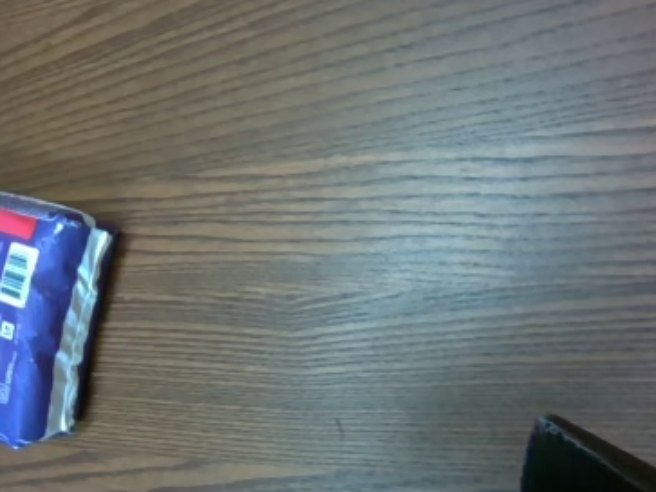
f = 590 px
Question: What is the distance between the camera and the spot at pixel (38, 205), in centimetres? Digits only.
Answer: 31

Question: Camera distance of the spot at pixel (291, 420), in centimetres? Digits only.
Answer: 32

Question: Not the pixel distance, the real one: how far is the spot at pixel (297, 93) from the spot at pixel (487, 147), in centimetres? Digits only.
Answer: 10

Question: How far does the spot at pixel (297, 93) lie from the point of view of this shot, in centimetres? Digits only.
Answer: 33

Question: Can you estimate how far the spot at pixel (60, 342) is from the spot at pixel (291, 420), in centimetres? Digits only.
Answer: 13

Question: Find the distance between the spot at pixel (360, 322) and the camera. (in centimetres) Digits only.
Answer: 31

